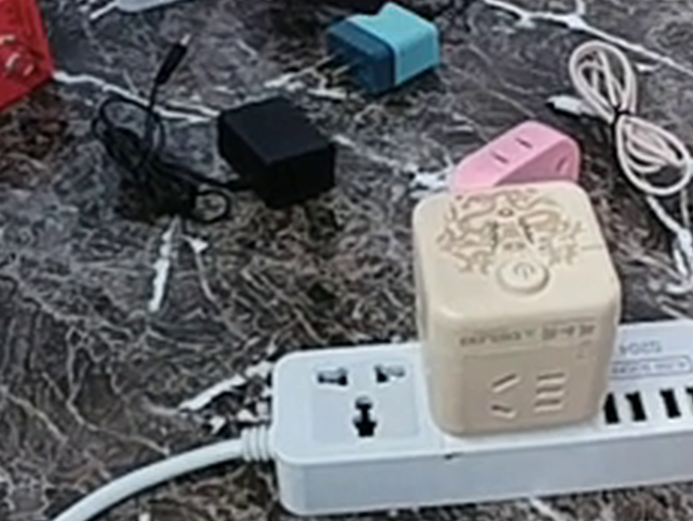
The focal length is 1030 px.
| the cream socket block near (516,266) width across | 57 millimetres |
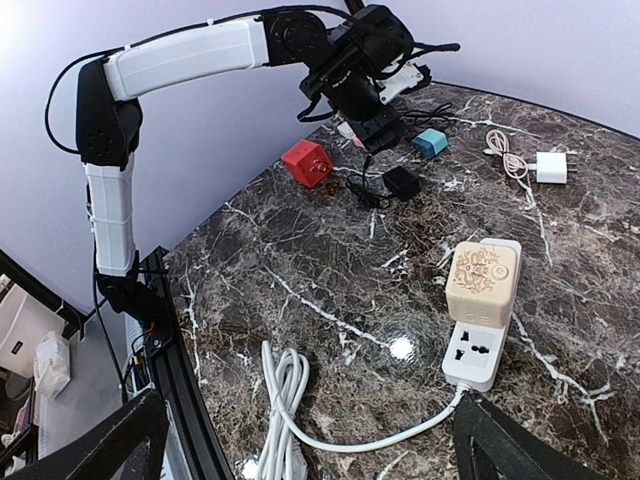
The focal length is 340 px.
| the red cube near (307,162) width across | 71 millimetres |
